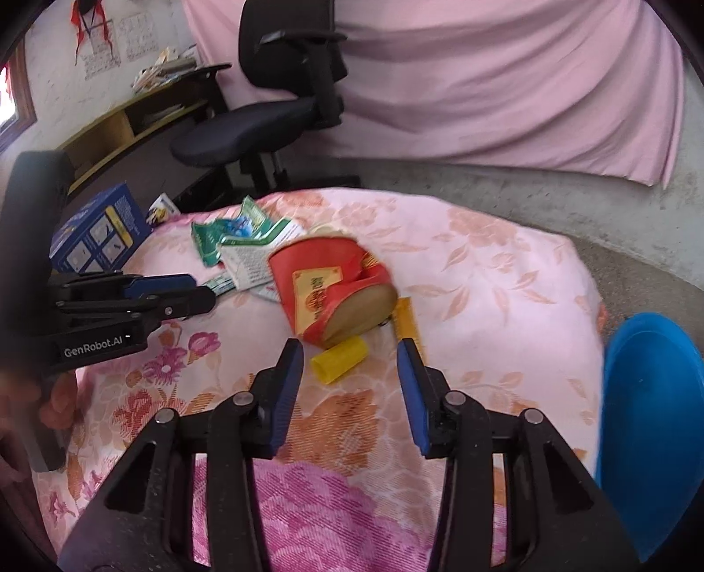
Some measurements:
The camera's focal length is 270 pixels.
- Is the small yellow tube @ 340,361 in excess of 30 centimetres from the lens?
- No.
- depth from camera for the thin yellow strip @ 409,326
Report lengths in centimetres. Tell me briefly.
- Roughly 16.0 centimetres.
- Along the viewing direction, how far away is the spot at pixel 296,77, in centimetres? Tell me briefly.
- 69.8 centimetres or so.
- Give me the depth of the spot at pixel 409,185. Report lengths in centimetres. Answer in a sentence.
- It's 105.3 centimetres away.
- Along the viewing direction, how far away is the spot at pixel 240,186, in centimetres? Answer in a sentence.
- The camera is 140.9 centimetres from the spot at pixel 240,186.
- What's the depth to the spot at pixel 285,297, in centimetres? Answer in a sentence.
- The depth is 15.9 centimetres.
